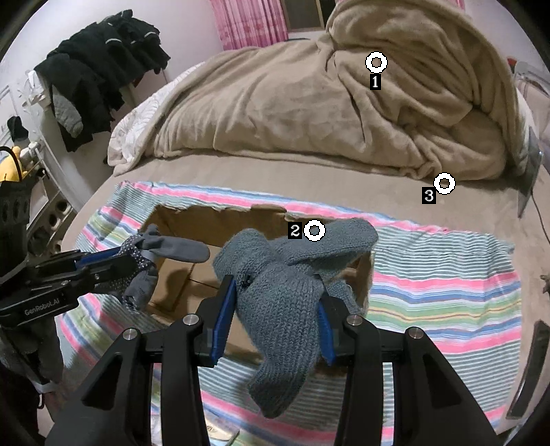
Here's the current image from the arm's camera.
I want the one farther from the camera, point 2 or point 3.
When point 2 and point 3 are compared by camera distance, the farther is point 3.

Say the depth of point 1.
The distance from the camera to point 1 is 25.8 centimeters.

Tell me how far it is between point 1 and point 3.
The vector from point 1 to point 3 has a length of 26.5 centimeters.

